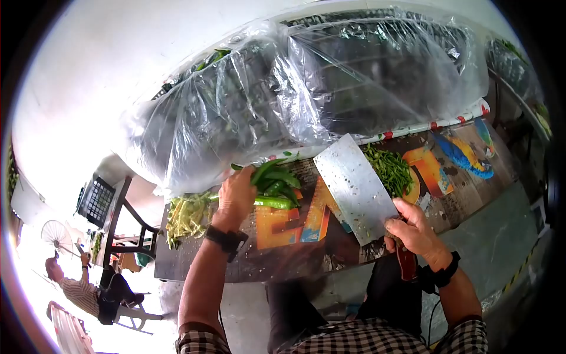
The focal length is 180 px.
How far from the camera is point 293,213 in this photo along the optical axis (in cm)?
37.3

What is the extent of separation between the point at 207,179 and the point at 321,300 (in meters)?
0.867

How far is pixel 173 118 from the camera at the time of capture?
12.51 inches

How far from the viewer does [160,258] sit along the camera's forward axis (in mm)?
431

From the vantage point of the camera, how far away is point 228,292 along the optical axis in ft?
3.338

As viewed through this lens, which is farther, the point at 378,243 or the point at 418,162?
the point at 418,162

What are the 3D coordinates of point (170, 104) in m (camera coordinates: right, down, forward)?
(-0.242, -0.169, 0.310)

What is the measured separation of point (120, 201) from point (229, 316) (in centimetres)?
105.8

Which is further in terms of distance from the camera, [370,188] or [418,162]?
[418,162]

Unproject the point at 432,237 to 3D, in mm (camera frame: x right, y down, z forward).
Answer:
(231, 84, 198)

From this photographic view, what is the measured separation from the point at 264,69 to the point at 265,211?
30.8 centimetres

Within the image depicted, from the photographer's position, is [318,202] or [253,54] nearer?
[253,54]

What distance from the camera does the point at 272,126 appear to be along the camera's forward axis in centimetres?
45.3

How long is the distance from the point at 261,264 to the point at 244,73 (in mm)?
386

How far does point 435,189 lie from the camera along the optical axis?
0.280 metres

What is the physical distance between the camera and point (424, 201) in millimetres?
280

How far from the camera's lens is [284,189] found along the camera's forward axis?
0.403 m

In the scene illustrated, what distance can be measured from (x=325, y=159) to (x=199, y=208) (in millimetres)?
367

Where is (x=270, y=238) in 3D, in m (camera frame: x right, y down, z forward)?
(-0.025, 0.116, 0.362)

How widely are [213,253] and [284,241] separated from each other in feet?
0.471

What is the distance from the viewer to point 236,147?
0.465 metres
